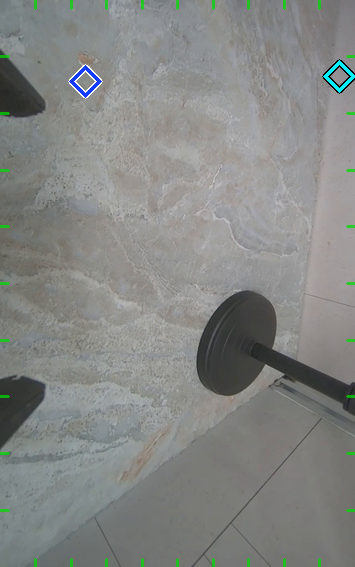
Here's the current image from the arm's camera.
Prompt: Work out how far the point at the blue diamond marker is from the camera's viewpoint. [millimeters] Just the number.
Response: 150

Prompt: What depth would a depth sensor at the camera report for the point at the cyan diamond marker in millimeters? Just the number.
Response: 315

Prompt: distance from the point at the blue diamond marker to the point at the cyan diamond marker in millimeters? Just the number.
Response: 336

